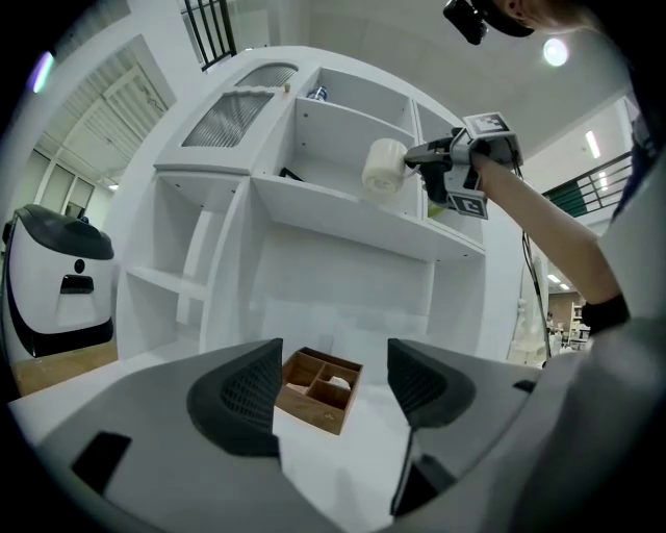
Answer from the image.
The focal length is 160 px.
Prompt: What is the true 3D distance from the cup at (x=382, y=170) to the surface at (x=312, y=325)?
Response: About 50.5 cm.

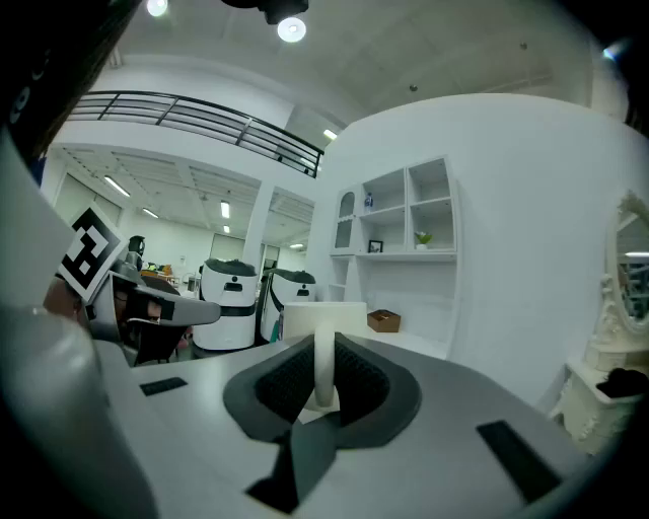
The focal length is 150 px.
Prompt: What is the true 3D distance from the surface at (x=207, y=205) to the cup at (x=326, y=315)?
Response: About 494.8 cm.

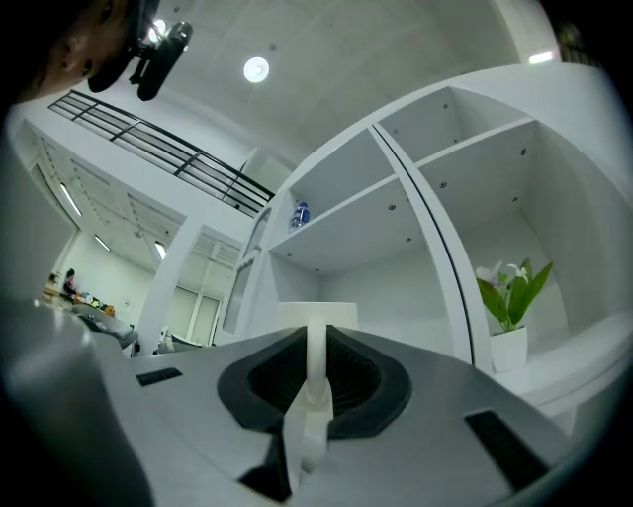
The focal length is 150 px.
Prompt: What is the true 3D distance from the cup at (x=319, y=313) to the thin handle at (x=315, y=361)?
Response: About 4.1 cm.

